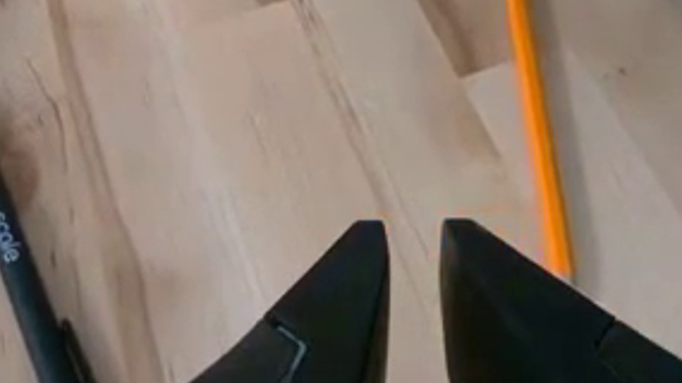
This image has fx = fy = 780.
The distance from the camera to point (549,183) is 0.248 meters.
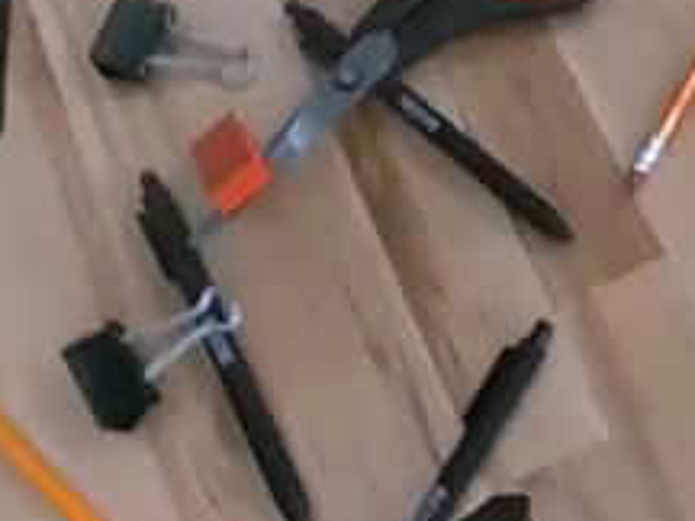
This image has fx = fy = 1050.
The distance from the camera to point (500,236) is 0.362 meters.
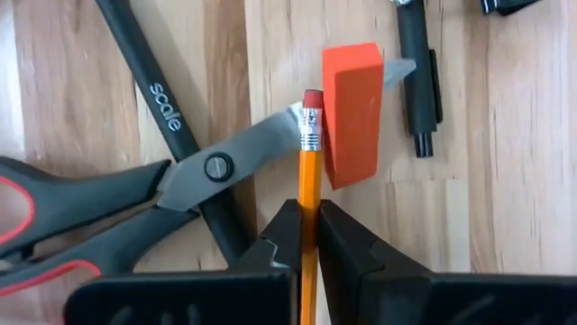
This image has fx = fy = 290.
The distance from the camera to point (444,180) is 0.121 meters.
